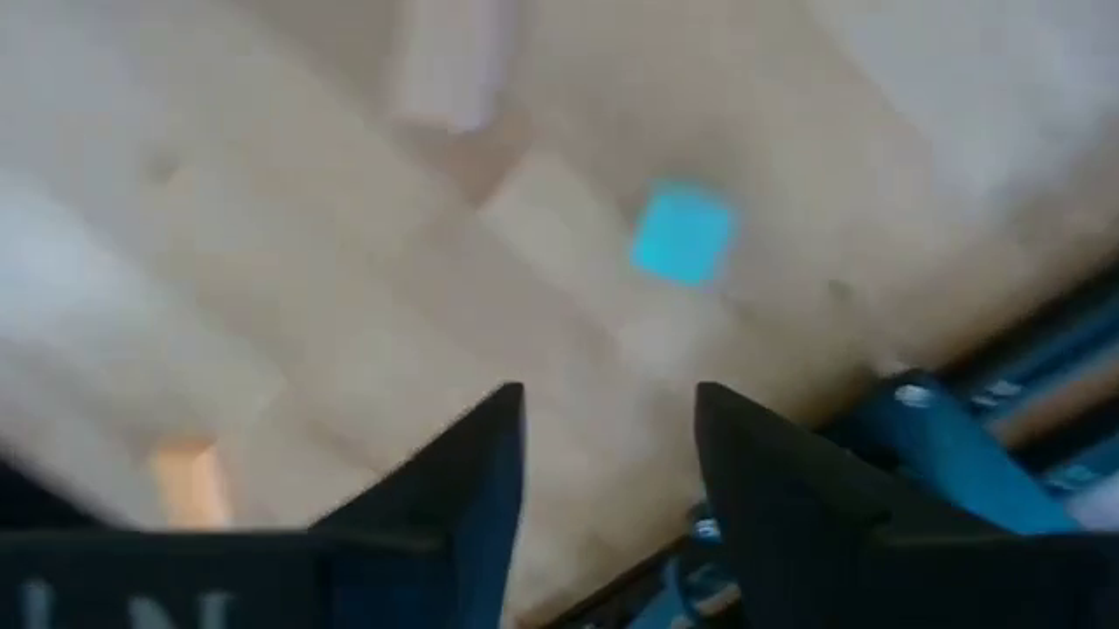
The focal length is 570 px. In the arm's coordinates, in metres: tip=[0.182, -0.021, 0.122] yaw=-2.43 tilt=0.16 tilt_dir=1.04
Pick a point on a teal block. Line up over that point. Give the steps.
Teal block: at (682, 235)
Spot straight below the gripper: (636, 223)
Error right in the image ~ 0.019 m
Error up in the image ~ -0.003 m
Image right, in the arm's axes = (cos(yaw), sin(yaw)) = (cos(-2.43), sin(-2.43)) = (-0.757, -0.653)
Image up, in the arm's axes = (-sin(yaw), cos(yaw)) = (0.653, -0.757)
Move = error right * image right + error up * image up = 0.019 * (-0.757, -0.653) + (-0.003) * (0.653, -0.757) = (-0.016, -0.010) m
New position = tip + move = (0.182, -0.021) + (-0.016, -0.010) = (0.166, -0.031) m
Length of the move = sqrt((-0.016)**2 + (-0.010)**2) = 0.019 m
Lined up already (within 0.02 m)? 0.019 < 0.02, so yes
